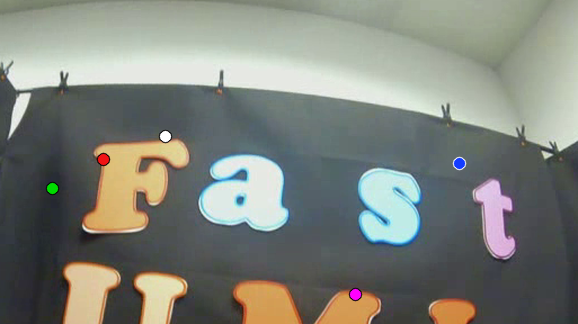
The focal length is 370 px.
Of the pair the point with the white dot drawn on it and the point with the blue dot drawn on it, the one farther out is the point with the blue dot drawn on it.
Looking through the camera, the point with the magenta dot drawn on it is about 63.5 cm away.
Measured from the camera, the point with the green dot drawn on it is 62.9 cm away.
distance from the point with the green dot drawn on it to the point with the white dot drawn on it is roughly 27.2 cm
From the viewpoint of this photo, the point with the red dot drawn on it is 67.5 cm away.
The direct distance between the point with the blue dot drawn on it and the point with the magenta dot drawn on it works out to 46.2 cm.
